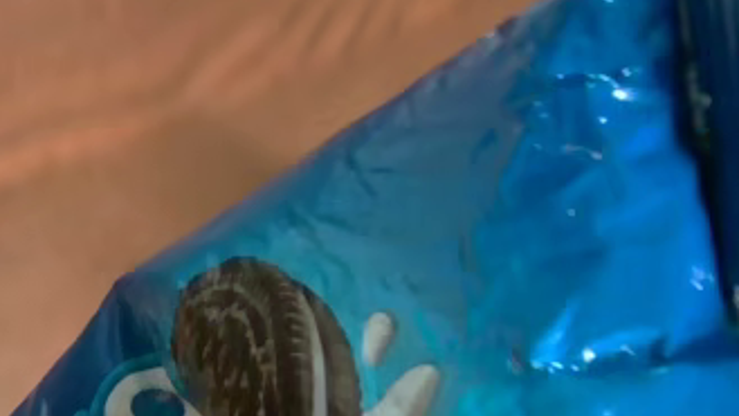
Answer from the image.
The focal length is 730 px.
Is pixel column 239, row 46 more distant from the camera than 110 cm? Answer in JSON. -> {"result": false}
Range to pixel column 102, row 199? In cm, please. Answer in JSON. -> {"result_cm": 36.4}
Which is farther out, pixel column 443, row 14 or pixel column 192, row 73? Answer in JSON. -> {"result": "pixel column 443, row 14"}
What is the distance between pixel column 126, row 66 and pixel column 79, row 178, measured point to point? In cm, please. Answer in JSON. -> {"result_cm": 7.7}
